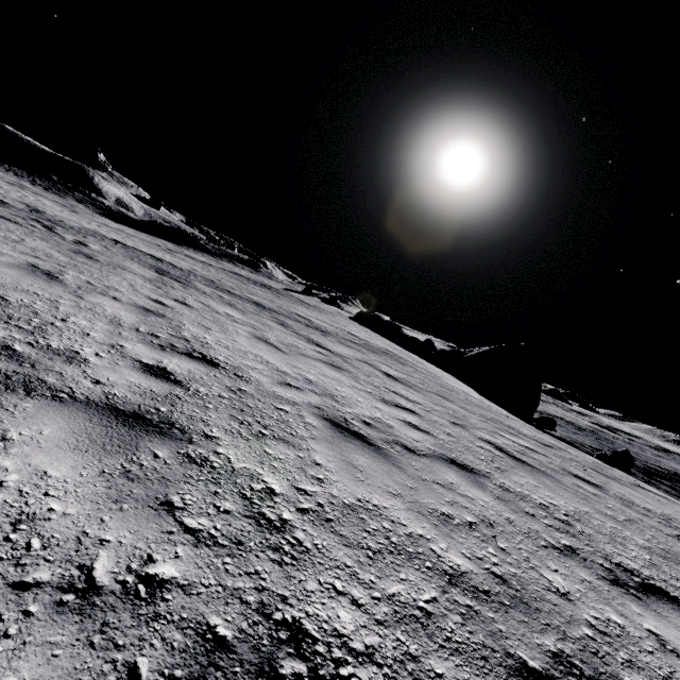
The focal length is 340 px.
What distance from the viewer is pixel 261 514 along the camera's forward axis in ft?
7.38

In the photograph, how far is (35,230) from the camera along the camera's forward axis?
981 cm

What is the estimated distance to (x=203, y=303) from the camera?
31.2ft

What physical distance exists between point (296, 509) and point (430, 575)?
1028 mm

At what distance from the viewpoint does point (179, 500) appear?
207cm

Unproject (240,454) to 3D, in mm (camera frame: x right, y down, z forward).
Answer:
(-834, 959, 2854)

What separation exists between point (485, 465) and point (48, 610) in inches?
211

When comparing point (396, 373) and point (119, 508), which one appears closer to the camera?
point (119, 508)

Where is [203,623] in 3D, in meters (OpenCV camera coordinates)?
(-0.58, 1.21, 1.46)

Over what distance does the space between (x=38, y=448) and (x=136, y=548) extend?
0.95 metres

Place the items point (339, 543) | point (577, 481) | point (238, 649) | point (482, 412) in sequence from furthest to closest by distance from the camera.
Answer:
point (482, 412), point (577, 481), point (339, 543), point (238, 649)

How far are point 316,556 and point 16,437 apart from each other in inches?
76.3

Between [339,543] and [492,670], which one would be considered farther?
[339,543]

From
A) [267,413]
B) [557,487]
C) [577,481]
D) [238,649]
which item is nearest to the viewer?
[238,649]

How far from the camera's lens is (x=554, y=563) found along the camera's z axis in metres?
3.22

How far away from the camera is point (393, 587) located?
211 centimetres

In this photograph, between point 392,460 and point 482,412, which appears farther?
point 482,412

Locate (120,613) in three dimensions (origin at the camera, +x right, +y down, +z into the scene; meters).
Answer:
(-0.88, 1.10, 1.36)

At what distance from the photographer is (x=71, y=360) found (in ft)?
10.6

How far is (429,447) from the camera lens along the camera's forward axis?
5121 millimetres

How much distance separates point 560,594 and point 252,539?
8.52 feet

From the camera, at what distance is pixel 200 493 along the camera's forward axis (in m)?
2.21

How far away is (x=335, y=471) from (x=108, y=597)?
2.06 meters
